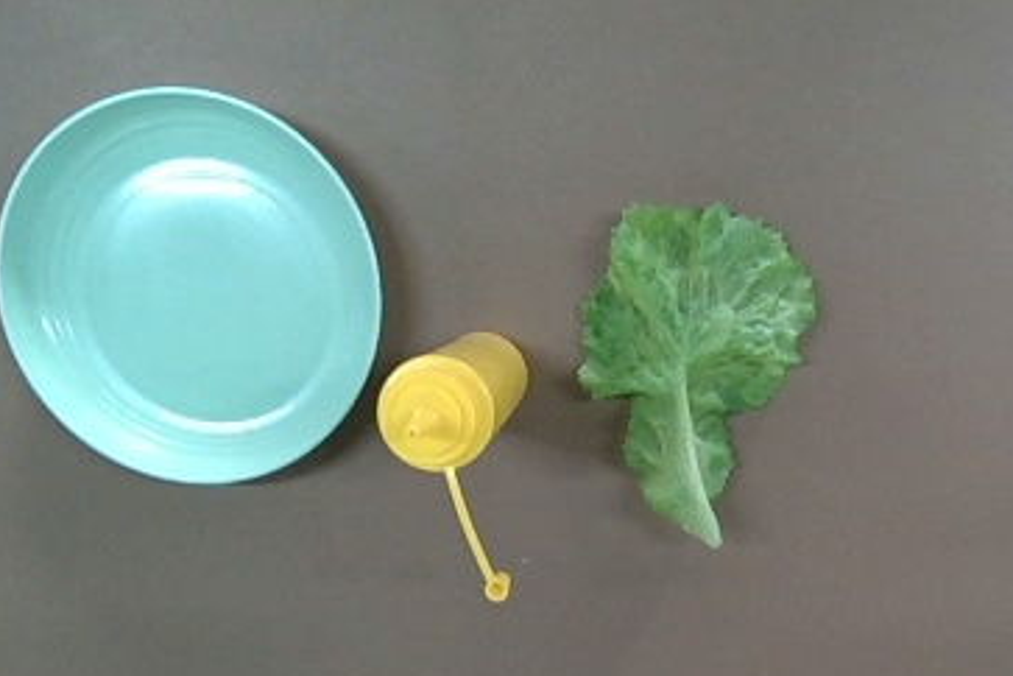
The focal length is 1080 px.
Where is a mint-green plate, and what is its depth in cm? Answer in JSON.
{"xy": [188, 258], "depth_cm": 56.1}
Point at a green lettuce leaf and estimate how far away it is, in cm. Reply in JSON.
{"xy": [696, 319], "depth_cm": 55.0}
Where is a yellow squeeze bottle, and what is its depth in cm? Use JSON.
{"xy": [447, 398], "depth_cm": 42.6}
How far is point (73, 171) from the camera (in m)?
0.54
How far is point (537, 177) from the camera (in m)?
0.55
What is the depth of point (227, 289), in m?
0.56
